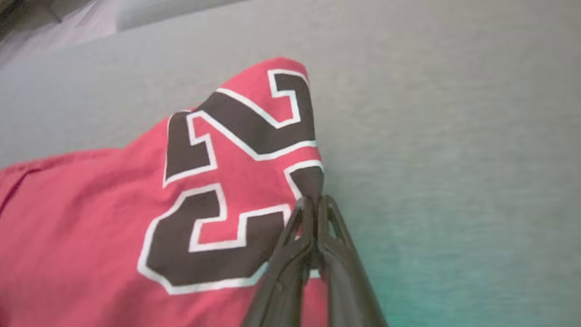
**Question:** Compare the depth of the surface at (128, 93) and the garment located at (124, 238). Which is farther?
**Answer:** The surface at (128, 93).

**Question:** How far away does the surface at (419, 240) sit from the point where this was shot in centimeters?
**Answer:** 13.0 centimetres.

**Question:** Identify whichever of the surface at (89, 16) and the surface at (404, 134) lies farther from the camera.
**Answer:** The surface at (89, 16).

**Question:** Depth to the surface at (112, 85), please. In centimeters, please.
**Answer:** 29.1 centimetres.

